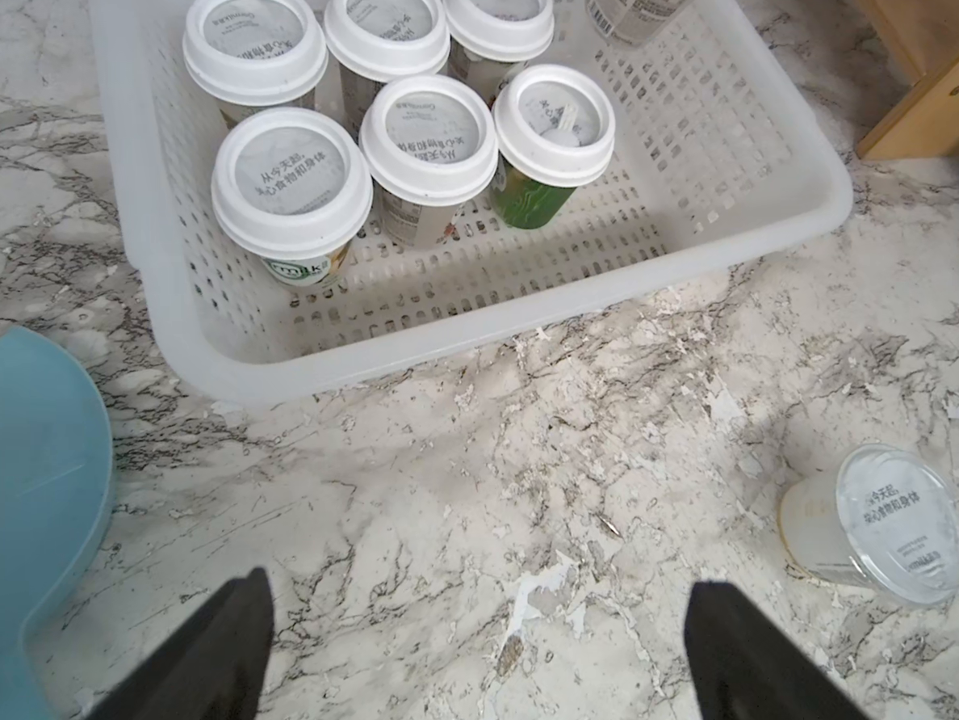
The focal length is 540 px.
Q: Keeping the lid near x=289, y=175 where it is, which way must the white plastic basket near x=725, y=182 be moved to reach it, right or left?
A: left
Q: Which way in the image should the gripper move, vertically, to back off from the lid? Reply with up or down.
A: down
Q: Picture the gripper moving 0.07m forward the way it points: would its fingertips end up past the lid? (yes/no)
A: no
